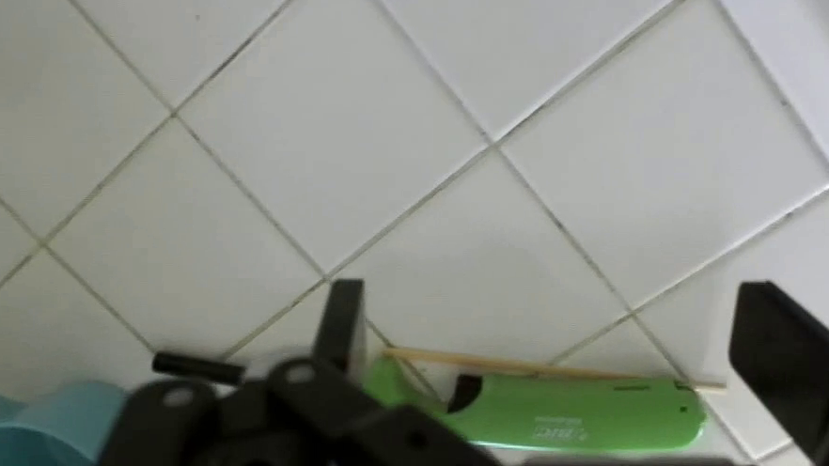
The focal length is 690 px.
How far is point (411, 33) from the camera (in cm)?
31.0
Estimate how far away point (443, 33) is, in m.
0.309
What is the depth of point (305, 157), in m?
0.336
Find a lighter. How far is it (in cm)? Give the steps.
Location: (611, 413)
Edges: (530, 448), (536, 377)
Apparent size = sqrt((536 - 530)**2 + (448 - 377)**2) = 71 px
Actual size ~ 3.5 cm
Distance from the camera = focal length * actual size / apparent size = 690 * 3.5 / 71 = 34.0 cm
